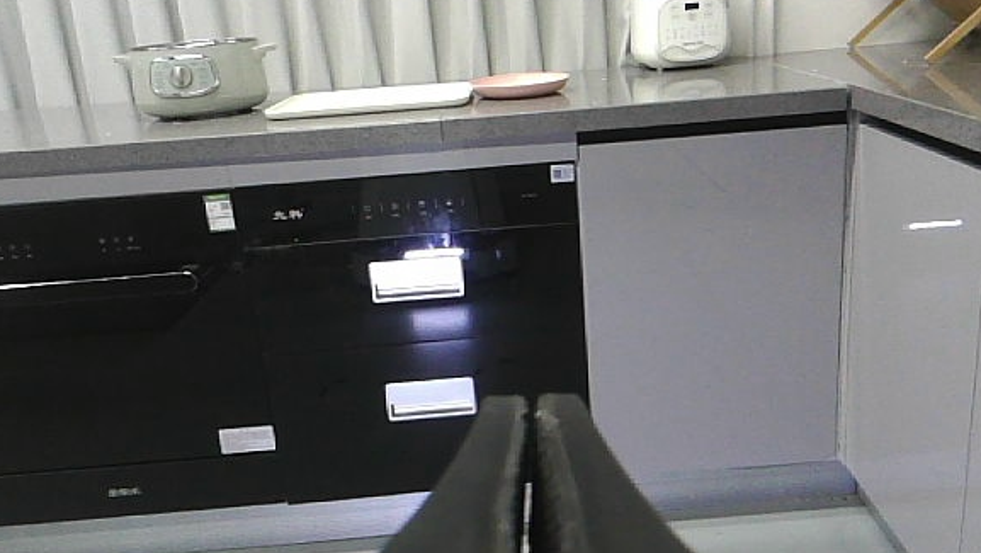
depth to the pot: 1.56 m
width across the pot: 0.14 m
spatial distance the pink plate at [509, 85] to the white blender at [679, 28]: 0.45 m
